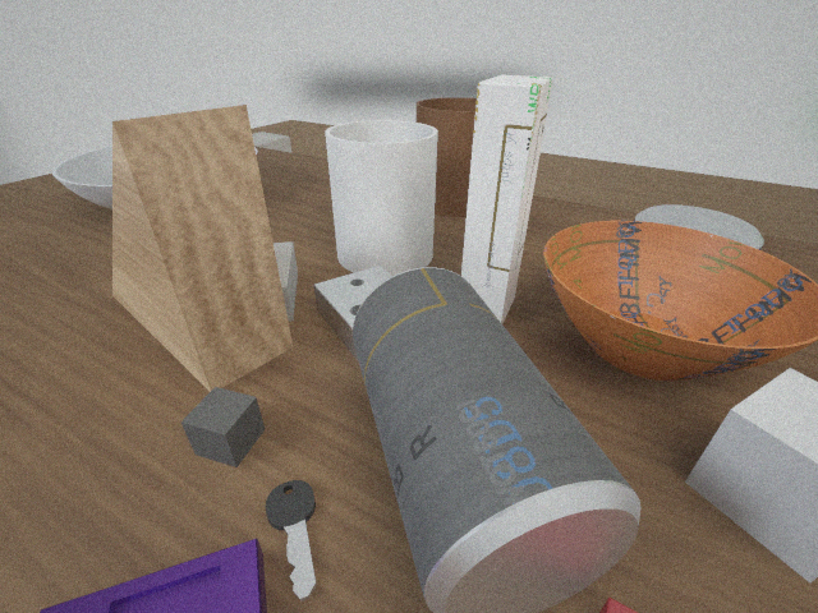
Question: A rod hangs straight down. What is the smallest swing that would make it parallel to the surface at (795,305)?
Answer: About 28 deg.

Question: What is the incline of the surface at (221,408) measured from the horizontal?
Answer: About 0 deg.

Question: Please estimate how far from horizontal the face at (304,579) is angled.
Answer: About 0 deg.

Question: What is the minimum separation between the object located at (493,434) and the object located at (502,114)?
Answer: About 36 mm.

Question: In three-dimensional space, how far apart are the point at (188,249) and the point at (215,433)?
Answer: About 78 mm.

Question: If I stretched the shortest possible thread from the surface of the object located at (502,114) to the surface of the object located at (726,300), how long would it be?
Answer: About 14 mm.

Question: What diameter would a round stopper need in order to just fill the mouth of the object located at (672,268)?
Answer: About 130 mm.

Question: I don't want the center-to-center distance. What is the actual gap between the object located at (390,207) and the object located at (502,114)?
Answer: About 49 mm.

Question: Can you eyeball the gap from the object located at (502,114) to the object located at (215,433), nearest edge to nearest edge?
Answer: About 133 mm.

